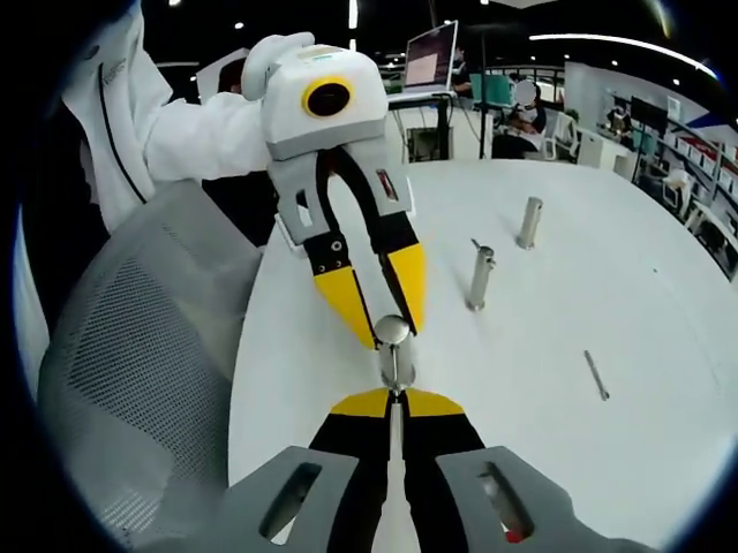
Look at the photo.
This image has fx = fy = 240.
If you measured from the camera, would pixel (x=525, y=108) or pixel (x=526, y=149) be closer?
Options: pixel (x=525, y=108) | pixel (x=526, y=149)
pixel (x=525, y=108)
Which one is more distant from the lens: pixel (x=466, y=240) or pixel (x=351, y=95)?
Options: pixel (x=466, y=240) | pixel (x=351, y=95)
pixel (x=466, y=240)
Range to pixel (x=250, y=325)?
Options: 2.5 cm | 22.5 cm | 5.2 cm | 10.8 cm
22.5 cm
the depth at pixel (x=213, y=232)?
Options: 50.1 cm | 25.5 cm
25.5 cm
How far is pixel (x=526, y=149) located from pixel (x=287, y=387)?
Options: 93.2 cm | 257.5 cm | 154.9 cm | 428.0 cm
257.5 cm
